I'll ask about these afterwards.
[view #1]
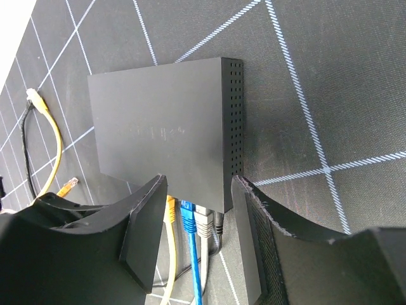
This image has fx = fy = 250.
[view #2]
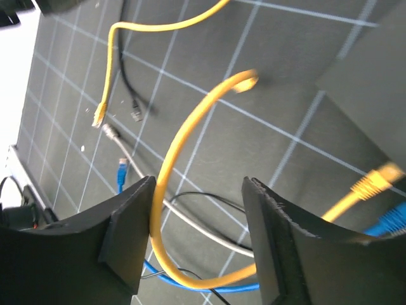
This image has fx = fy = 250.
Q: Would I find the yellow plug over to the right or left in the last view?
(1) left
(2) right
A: 2
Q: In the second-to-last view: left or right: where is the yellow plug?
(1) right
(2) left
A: 2
